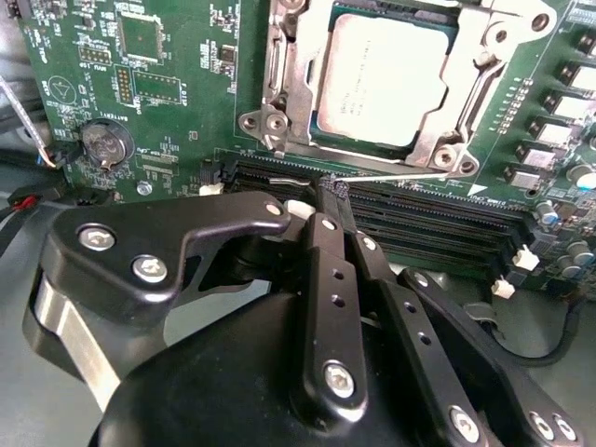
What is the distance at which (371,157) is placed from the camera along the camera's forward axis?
0.153 m

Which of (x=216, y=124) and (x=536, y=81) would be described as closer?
(x=536, y=81)

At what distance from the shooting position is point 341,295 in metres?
0.086

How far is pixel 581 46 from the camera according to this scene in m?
0.122

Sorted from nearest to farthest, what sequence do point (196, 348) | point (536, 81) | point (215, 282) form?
point (196, 348) < point (215, 282) < point (536, 81)

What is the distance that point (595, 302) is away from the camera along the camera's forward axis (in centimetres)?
19.6

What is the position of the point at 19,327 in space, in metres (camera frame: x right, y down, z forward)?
(-0.108, 0.041, 0.142)

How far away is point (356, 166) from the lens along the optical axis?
16.1 cm

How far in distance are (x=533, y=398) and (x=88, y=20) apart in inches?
7.43

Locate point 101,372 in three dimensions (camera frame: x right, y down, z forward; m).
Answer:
(-0.035, 0.027, 0.065)

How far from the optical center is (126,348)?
2.62 inches

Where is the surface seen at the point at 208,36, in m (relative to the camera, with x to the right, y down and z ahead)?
(-0.034, -0.070, 0.138)

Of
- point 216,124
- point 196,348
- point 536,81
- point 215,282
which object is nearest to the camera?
point 196,348

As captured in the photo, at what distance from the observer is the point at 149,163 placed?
179 mm

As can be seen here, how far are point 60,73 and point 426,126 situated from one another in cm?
15.4

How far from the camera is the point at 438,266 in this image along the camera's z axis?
19.4 cm

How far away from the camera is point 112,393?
62 millimetres

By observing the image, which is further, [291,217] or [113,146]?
[113,146]

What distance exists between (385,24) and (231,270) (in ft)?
0.306

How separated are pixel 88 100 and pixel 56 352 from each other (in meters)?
0.125

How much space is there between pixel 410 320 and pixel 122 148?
146 mm

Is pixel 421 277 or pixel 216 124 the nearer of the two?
pixel 421 277

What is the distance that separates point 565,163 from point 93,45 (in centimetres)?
19.7
